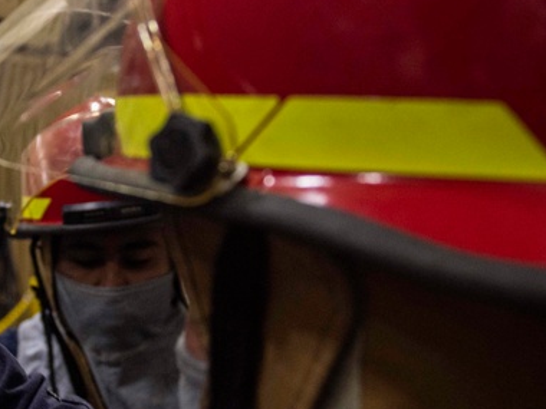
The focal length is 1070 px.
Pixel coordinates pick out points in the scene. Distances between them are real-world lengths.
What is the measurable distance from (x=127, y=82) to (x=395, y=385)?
40 centimetres

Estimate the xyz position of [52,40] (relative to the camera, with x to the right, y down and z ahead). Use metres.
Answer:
(-0.27, -0.20, 1.33)

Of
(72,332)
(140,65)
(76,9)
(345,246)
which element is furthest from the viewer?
(72,332)

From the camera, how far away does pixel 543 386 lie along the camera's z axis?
2.68 feet

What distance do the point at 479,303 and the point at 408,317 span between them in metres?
0.05

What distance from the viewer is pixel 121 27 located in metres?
1.08

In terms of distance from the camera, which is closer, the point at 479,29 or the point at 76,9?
the point at 479,29

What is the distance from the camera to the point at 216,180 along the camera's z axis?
0.85 metres

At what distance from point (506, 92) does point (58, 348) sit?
238cm

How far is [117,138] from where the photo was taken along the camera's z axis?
3.30 ft

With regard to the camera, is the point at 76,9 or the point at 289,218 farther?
the point at 76,9

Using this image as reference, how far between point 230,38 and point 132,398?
6.65ft

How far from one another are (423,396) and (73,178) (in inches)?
15.8

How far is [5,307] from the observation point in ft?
18.0

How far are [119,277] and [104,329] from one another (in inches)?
5.8

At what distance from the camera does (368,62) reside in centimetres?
86

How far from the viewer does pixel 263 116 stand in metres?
0.88

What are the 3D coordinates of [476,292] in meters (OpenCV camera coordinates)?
(0.14, 0.06, 0.75)

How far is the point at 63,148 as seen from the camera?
1738 millimetres

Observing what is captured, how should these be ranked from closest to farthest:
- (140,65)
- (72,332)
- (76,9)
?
(140,65), (76,9), (72,332)

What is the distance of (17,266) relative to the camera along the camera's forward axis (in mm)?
6118

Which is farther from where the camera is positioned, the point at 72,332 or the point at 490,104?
the point at 72,332

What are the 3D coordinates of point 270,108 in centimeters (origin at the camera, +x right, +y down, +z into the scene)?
(0, -8, 88)
